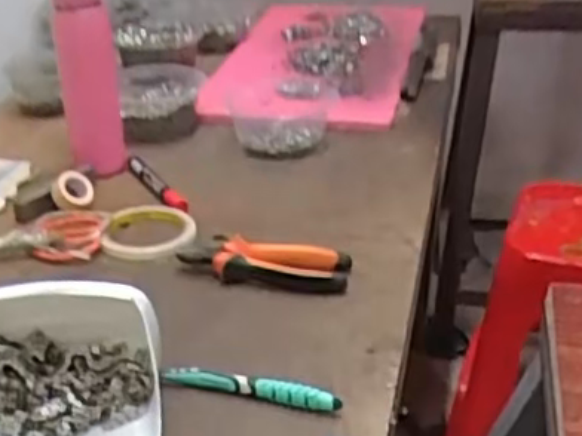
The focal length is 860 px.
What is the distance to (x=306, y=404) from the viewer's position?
0.602 meters

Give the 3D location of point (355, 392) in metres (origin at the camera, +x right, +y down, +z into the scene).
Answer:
(0.046, 0.127, 0.628)

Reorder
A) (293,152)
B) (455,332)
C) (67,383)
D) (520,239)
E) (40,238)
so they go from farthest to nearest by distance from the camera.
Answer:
(455,332) > (520,239) > (293,152) > (40,238) > (67,383)

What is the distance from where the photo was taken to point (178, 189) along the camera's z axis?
90.4 centimetres

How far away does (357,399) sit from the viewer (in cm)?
62.0

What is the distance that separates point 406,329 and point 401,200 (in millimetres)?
223

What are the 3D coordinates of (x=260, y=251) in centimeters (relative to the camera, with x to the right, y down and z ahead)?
(-2.8, 3.0, 76.3)

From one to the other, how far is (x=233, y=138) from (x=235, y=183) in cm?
14.9

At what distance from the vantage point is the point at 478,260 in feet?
7.148

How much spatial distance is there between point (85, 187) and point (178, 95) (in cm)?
26.5

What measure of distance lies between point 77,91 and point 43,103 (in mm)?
195

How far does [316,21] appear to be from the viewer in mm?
1506

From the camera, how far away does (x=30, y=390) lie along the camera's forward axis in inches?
22.65

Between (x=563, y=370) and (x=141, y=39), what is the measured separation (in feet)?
2.579

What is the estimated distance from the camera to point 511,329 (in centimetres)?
144.4

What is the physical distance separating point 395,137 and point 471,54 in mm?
648

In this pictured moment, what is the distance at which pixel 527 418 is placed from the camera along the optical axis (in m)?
0.854

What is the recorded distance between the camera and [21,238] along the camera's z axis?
0.792 meters

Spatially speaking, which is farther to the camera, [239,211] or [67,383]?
[239,211]

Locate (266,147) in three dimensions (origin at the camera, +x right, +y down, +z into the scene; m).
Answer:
(-0.031, -0.083, 1.032)

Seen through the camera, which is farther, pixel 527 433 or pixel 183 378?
pixel 527 433

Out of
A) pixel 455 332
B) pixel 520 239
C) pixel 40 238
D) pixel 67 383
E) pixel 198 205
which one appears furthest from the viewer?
pixel 455 332

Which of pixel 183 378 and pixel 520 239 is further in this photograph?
pixel 520 239
